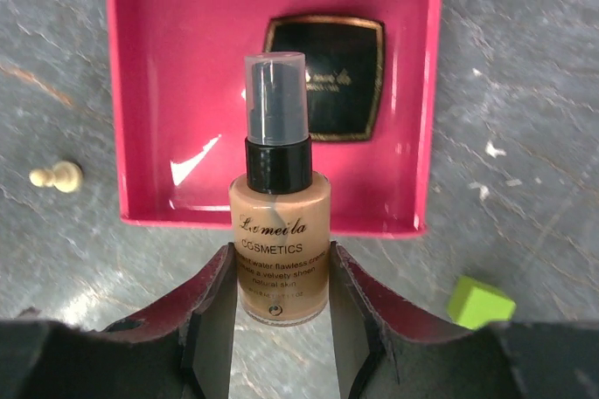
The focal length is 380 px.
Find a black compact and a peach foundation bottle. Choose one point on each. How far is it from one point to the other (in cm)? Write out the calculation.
Black compact: pixel (337, 39), depth ≈ 19.6 cm
Peach foundation bottle: pixel (281, 194), depth ≈ 12.3 cm
Gap in the image plane ≈ 8.8 cm
Depth gap = 19.6 - 12.3 = 7.3 cm
Total distance = √(gap in the image plane² + depth gap²) = √(8.8² + 7.3²) = 11.4 cm
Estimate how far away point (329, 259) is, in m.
0.135
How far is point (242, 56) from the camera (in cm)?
23.1
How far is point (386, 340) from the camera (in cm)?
6.2
